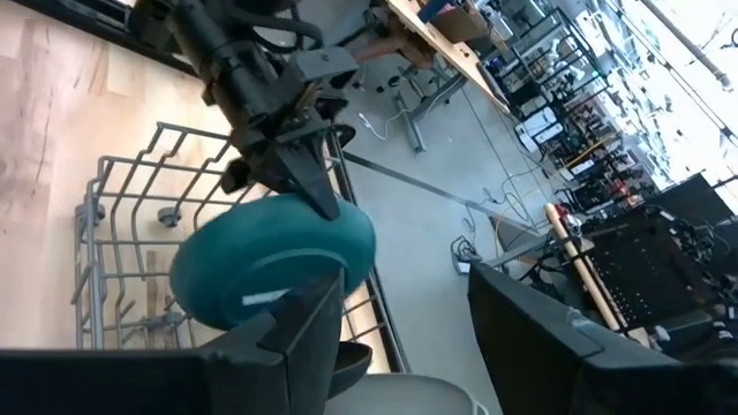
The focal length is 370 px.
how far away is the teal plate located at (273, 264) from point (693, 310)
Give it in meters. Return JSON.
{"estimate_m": 2.27}

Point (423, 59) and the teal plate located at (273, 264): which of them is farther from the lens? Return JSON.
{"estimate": "point (423, 59)"}

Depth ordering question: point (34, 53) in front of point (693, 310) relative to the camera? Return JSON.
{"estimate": true}

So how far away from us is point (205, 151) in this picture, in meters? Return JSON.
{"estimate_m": 0.56}

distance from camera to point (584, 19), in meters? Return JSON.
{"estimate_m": 4.85}

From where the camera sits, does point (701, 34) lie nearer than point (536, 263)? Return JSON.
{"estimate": false}

